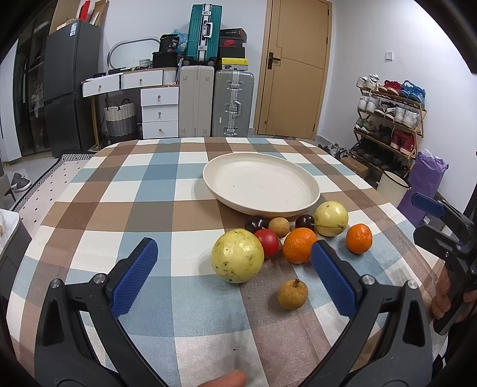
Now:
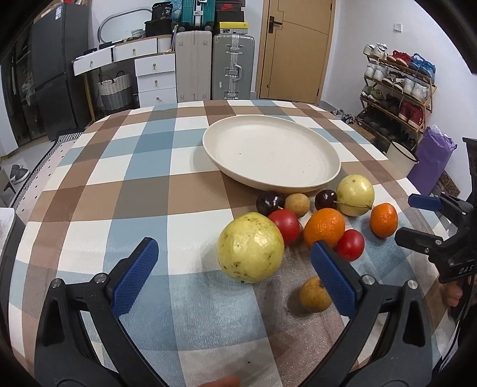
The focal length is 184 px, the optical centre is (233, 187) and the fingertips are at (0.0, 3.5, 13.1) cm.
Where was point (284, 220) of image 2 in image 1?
[266, 237]
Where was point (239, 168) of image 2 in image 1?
[232, 197]
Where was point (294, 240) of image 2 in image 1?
[274, 253]
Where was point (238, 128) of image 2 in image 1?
[234, 164]
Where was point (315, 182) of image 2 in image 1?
[296, 209]
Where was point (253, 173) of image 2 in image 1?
[243, 201]
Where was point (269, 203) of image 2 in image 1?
[255, 224]
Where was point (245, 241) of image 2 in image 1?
[232, 246]
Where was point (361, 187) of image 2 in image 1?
[334, 210]
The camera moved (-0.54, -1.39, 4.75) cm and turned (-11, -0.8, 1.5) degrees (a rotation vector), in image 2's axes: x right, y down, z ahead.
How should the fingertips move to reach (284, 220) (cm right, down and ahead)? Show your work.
In image 1: (266, 237)
Lens distortion: small
Corrected for the turn = (266, 237) rotated by (11, 0.8, -1.5) degrees = (268, 200)
Disparity in y = 200 − 220 = -20 px
Pixels from centre = 200 − 187 = 13 px
Depth = (focal length × move down − pixels from centre × move ahead) / disparity = (184 × (-1.39) − 13 × 4.75) / (-20) = (-255.76 − 61.75) / (-20) = -317.51 / (-20) = 15.9 cm
Right of the camera ≈ 4.6 cm
Down from the camera ≈ 3.0 cm
From the fingertips = (right, down, depth) − fingertips = (4.6, 3.0, 15.9) − (0.0, 3.5, 13.1) = (4.6, -0.5, 2.8) cm
Between the fingers? no
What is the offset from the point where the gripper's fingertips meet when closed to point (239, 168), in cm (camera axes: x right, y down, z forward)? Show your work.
In image 1: (232, 197)
Lens distortion: small
Corrected for the turn = (232, 197) rotated by (11, 0.8, -1.5) degrees = (234, 161)
Disparity in y = 161 − 168 = -7 px, too small to triangulate
Estimated depth ≈ 24.4 cm
Right of the camera = (x − centre x) × depth / focal length = (239 − 233) × 24.4 / 184 = 0.8 cm
Down from the camera = (y − centre y) × depth / focal length = (168 − 187) × 24.4 / 184 = -2.5 cm
From the fingertips = (right, down, depth) − fingertips = (0.8, -2.5, 24.4) − (0.0, 3.5, 13.1) = (0.8, -6.0, 11.3) cm
Between the fingers? no
